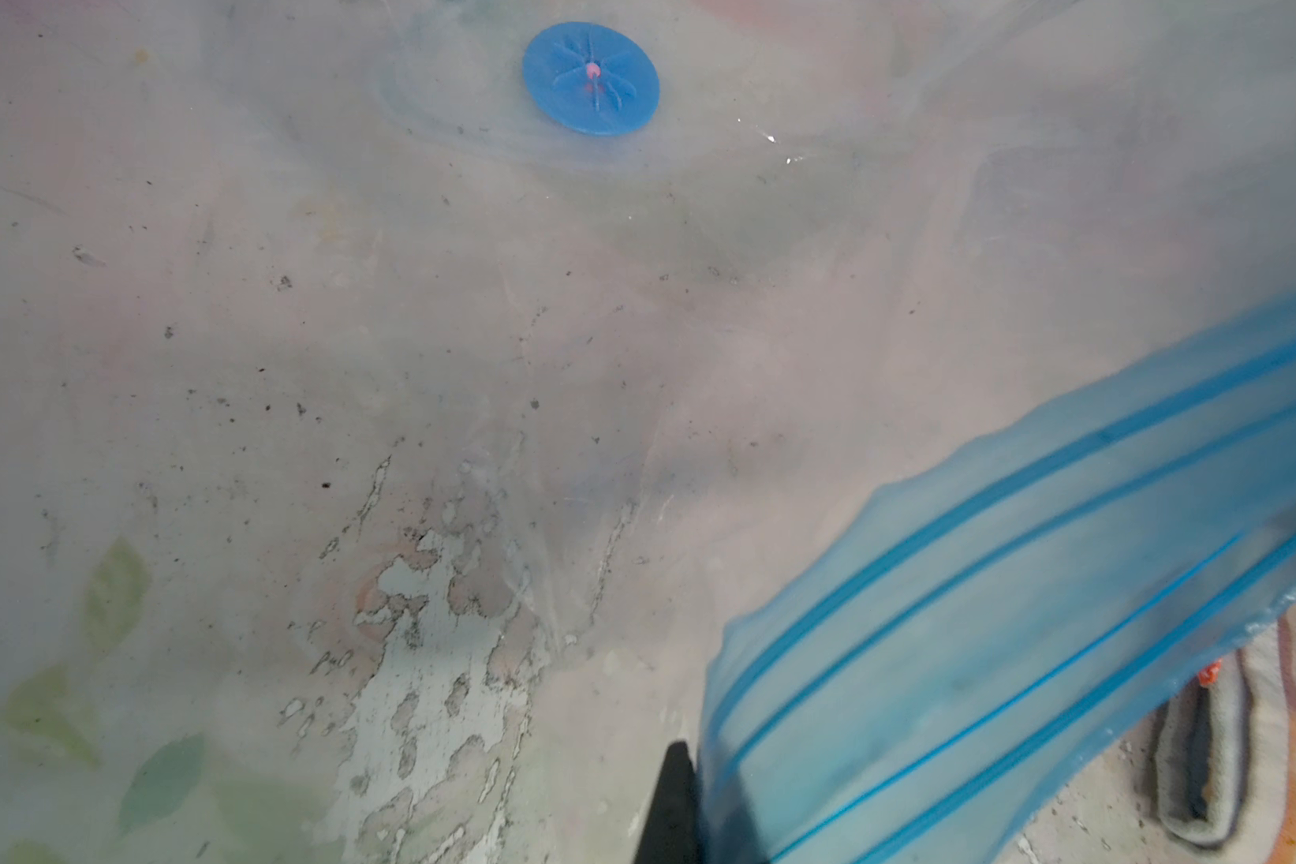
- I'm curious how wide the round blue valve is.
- 2.2 inches
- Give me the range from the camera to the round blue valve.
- 8.5 inches
